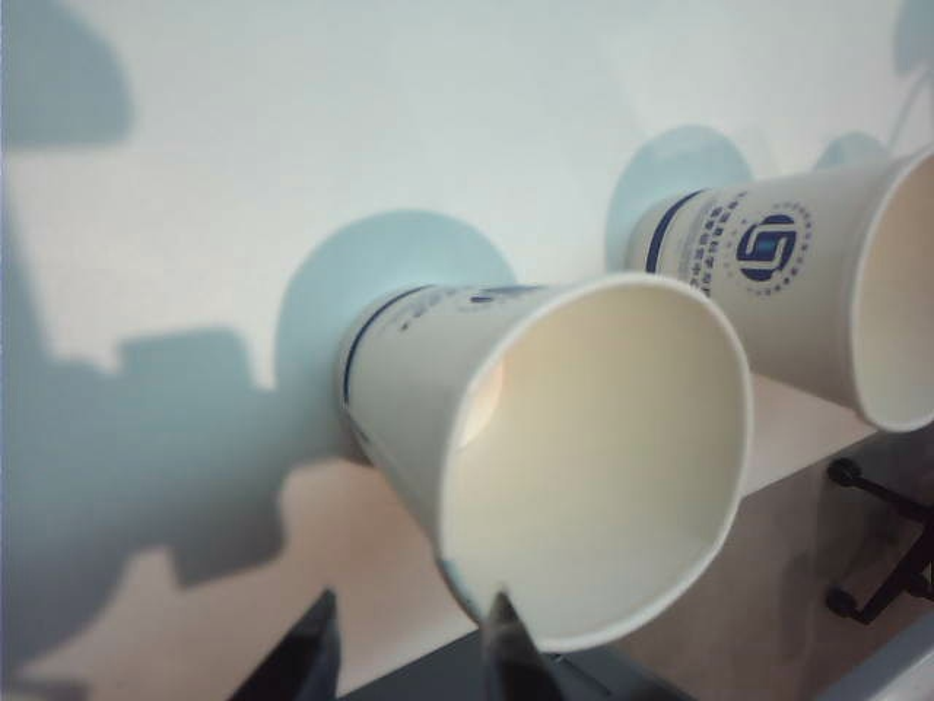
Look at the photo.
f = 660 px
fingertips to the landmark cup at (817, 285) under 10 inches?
Yep.
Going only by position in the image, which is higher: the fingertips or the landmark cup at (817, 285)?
The landmark cup at (817, 285).
